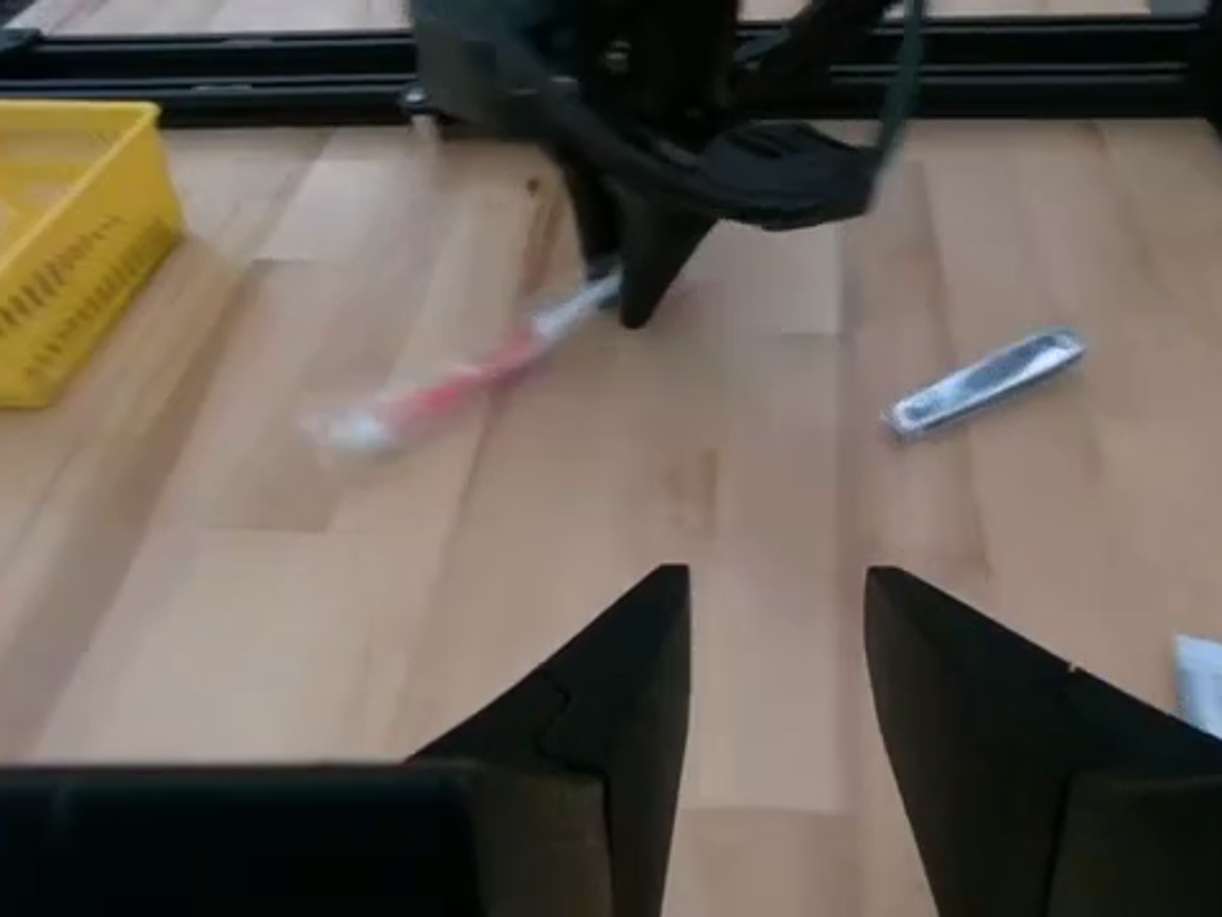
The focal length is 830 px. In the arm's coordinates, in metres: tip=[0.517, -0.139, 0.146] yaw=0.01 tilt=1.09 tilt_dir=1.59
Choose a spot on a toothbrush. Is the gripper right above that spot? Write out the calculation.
Toothbrush: pixel (459, 383)
Spot straight below the gripper: (760, 907)
Error right in the image ≈ -0.114 m
Error up in the image ≈ 0.191 m
Image right, in the arm's axes = (cos(yaw), sin(yaw)) = (cos(0.01), sin(0.01)) = (1.000, 0.010)
Image up, in the arm's axes = (-sin(yaw), cos(yaw)) = (-0.010, 1.000)
Move = error right * image right + error up * image up = -0.114 * (1.000, 0.010) + 0.191 * (-0.010, 1.000) = (-0.116, 0.190) m
Target = tip + move = (0.517, -0.139) + (-0.116, 0.190) = (0.401, 0.051) m
Length of the move = sqrt((-0.116)^2 + 0.190^2) = 0.223 m
Lined up (within 0.02 m)? 0.223 >= 0.02, so no
